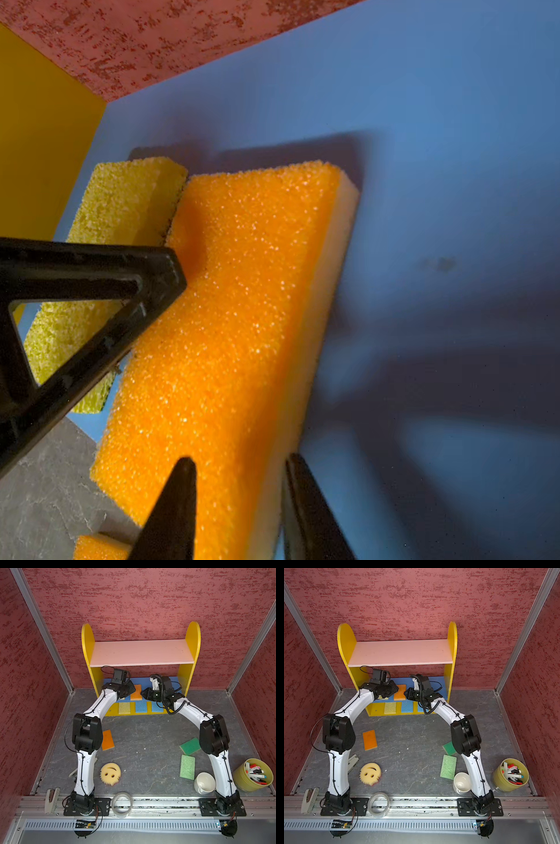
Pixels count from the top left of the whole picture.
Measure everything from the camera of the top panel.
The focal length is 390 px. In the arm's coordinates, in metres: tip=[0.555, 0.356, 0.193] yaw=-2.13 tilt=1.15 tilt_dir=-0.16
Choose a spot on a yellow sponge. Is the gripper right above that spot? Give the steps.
Yellow sponge: pixel (116, 207)
Going straight down, the gripper lands at: (257, 483)
Error right in the picture ~ -0.088 m
Error up in the picture ~ 0.124 m
Picture right, in the arm's axes = (cos(yaw), sin(yaw)) = (cos(-2.13), sin(-2.13)) = (-0.531, -0.848)
Picture up, in the arm's axes = (-sin(yaw), cos(yaw)) = (0.848, -0.531)
Move = error right * picture right + error up * picture up = -0.088 * (-0.531, -0.848) + 0.124 * (0.848, -0.531) = (0.152, 0.009) m
New position = tip + move = (0.555, 0.356) + (0.152, 0.009) = (0.707, 0.365) m
Length of the move = sqrt(0.152**2 + 0.009**2) = 0.152 m
Lined up (within 0.02 m)? 0.152 >= 0.02, so no
